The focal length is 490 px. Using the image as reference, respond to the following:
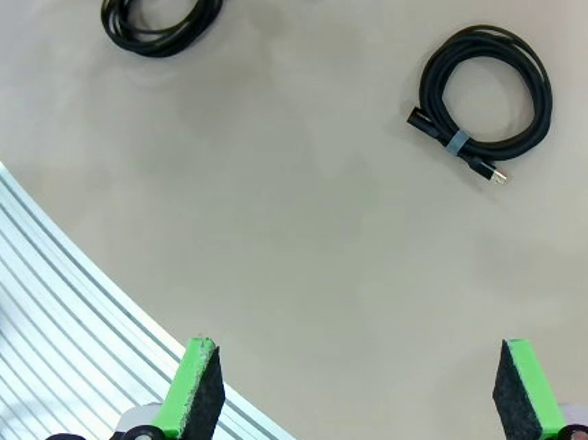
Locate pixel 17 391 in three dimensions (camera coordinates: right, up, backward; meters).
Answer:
(-0.423, -0.254, -0.638)

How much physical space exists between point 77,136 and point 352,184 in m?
0.287

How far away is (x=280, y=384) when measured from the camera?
1.398 ft

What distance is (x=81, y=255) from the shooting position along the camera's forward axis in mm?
626

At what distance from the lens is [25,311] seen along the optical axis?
64.1 centimetres

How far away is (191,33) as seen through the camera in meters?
0.450

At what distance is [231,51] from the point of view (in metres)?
0.458

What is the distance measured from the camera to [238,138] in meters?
0.449

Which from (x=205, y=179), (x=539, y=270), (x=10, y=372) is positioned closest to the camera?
(x=539, y=270)

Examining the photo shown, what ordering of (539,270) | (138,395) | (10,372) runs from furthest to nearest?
(10,372)
(138,395)
(539,270)

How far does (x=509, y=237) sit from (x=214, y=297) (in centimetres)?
26.7

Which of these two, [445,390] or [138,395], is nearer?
[445,390]

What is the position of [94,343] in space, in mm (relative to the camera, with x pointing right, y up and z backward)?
(-269, -163, -615)

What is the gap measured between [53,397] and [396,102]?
59.8cm

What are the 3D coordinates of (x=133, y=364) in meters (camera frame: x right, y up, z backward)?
(-0.211, -0.185, -0.603)

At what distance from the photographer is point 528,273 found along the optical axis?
39.7 cm

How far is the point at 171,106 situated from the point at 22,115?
19.2 centimetres

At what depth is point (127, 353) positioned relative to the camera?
605 mm

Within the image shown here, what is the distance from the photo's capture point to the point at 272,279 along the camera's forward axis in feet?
1.424

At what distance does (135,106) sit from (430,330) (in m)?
0.350

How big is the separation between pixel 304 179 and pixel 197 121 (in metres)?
0.118

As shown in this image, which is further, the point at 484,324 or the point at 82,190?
the point at 82,190

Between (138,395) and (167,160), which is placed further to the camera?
(138,395)
